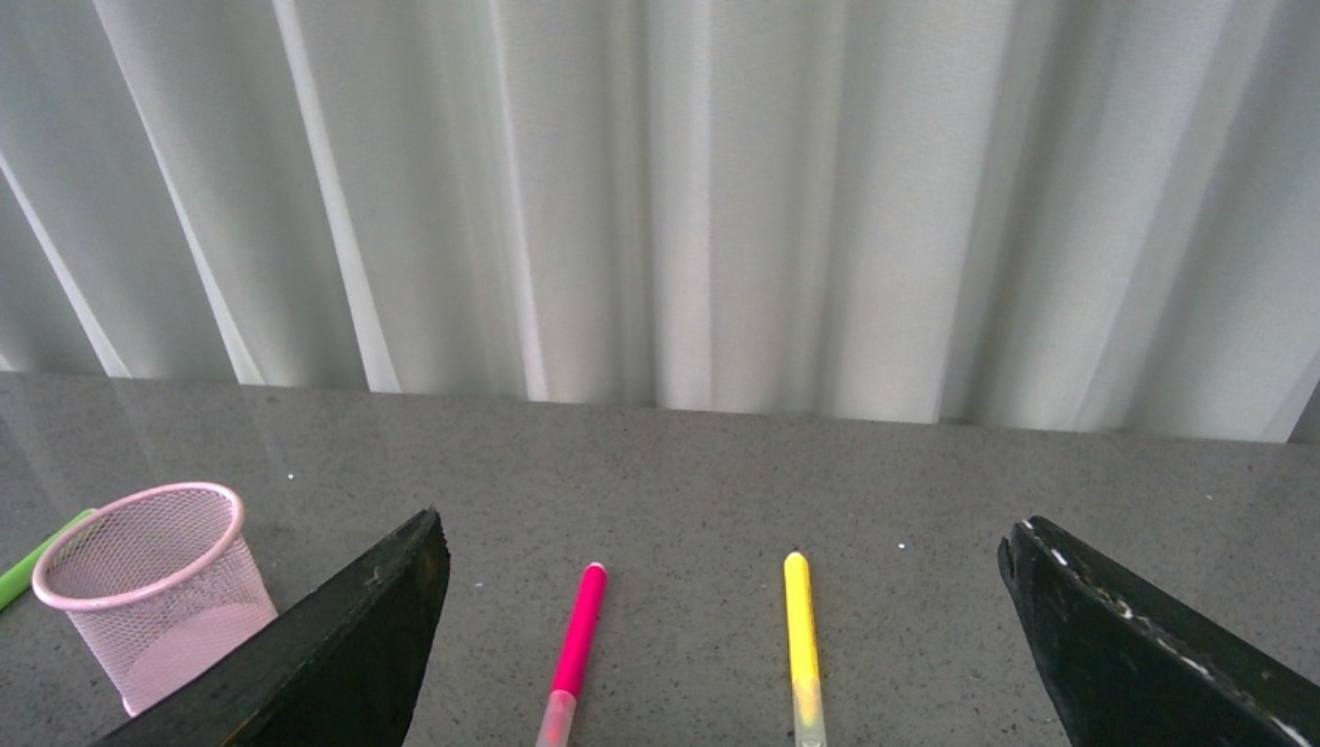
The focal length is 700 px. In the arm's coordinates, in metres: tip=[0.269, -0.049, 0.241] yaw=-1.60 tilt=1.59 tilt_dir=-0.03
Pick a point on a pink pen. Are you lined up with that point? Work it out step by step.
Pink pen: at (573, 646)
Spot straight below the gripper: below the picture
Error right in the picture ≈ -0.076 m
Error up in the picture ≈ 0.222 m
Picture right, in the arm's axes = (cos(yaw), sin(yaw)) = (cos(-1.60), sin(-1.60)) = (-0.029, -1.000)
Picture up, in the arm's axes = (-sin(yaw), cos(yaw)) = (1.000, -0.029)
Move = error right · picture right + error up · picture up = -0.076 · (-0.029, -1.000) + 0.222 · (1.000, -0.029) = (0.224, 0.070) m
Goal = tip + move = (0.269, -0.049) + (0.224, 0.070) = (0.493, 0.021) m
Length of the move = √(0.224² + 0.070²) = 0.235 m
Lined up (within 0.02 m)? 0.235 ≥ 0.02, so no
